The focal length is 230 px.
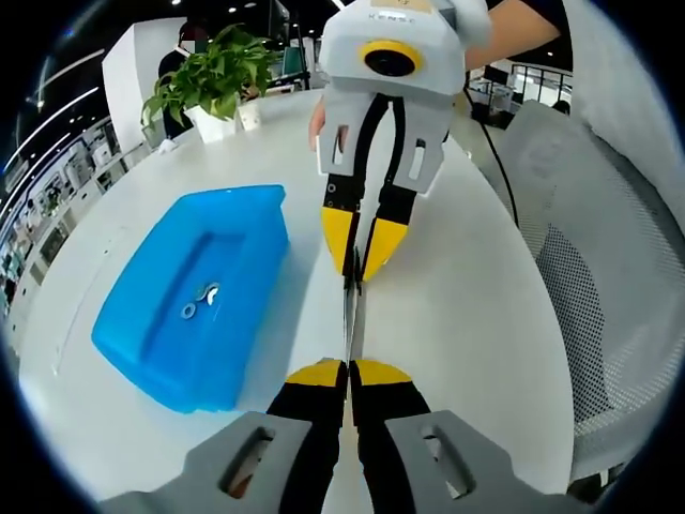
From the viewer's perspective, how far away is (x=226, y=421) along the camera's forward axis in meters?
0.096

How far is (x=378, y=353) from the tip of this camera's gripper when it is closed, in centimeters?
2.0

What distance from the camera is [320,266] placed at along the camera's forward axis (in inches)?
7.06

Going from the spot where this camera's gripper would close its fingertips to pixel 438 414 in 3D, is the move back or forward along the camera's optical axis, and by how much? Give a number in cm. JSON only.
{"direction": "back", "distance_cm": 6.2}

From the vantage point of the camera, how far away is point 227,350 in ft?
0.339

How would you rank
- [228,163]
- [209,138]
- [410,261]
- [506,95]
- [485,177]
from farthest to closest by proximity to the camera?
[506,95] → [209,138] → [228,163] → [485,177] → [410,261]

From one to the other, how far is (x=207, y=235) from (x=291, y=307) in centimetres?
13.5

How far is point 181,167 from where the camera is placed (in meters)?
0.397

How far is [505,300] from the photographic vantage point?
0.146 meters

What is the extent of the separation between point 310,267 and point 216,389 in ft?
0.380

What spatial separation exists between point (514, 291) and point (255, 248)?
7.95 inches

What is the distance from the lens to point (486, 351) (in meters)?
0.121

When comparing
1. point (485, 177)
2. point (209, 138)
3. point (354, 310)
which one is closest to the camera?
point (354, 310)

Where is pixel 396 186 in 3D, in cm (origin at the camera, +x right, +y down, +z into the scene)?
(3.0, -4.3, 13.0)

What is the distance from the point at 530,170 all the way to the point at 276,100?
4.379 feet

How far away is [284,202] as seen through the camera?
0.245 metres

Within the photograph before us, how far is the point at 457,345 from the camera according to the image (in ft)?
0.419

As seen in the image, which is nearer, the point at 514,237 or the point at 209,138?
the point at 514,237

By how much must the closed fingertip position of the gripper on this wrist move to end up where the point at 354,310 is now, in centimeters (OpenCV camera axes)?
(0.2, -2.4, 3.5)

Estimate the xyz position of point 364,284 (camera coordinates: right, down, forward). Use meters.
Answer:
(0.013, 0.019, 0.165)

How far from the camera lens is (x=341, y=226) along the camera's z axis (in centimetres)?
14.3

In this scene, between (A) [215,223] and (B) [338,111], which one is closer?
(B) [338,111]

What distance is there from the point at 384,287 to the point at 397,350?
1.93 inches

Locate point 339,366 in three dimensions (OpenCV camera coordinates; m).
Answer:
(-0.003, 0.055, 0.106)

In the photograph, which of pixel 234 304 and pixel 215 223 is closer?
pixel 234 304

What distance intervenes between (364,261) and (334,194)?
0.048 meters

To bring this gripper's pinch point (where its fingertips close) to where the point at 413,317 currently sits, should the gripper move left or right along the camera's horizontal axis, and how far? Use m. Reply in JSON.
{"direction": "right", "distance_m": 0.042}
